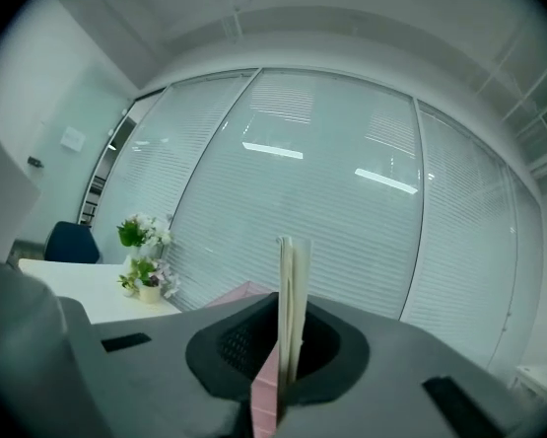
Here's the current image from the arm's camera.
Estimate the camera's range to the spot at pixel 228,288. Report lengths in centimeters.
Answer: 57.4 centimeters
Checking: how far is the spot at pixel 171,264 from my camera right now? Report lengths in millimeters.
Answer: 651 millimeters
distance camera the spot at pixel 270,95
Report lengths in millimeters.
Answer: 791 millimeters
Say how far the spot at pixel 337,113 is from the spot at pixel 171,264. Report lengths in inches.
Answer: 45.9 inches
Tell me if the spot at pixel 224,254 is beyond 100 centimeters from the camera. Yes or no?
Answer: no
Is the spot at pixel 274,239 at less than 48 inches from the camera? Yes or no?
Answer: yes
